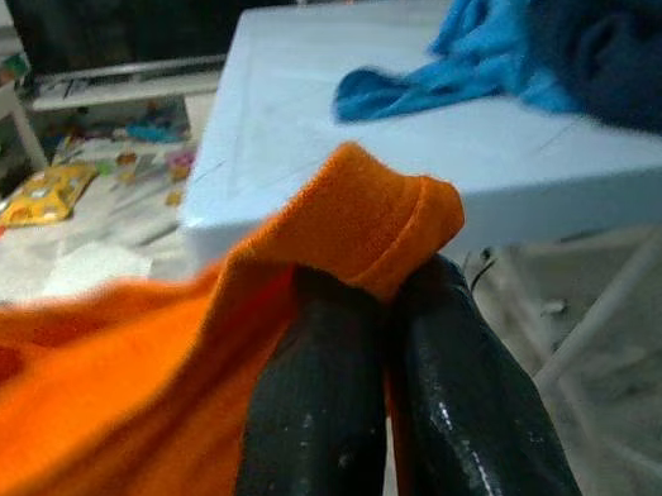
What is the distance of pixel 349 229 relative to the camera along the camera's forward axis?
71mm

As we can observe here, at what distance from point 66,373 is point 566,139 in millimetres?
303

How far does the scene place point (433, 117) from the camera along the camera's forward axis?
37.2 cm

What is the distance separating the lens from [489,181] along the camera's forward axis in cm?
28.8

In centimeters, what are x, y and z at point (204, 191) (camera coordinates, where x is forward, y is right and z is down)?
(31.2, -7.7, -3.4)

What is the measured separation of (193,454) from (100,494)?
2.2cm

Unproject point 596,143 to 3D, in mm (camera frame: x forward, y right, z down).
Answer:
(313, 166, -65)

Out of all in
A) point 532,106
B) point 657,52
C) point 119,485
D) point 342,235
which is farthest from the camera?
point 532,106

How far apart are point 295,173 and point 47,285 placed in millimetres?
1399

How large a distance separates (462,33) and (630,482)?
0.810 m

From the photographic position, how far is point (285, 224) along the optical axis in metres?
0.070

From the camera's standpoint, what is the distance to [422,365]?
6.4 centimetres

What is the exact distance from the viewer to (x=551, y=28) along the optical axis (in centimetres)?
37.2

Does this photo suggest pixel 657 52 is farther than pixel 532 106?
No

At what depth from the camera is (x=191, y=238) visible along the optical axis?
28.9 centimetres

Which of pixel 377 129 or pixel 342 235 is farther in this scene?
pixel 377 129

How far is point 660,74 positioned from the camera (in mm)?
297
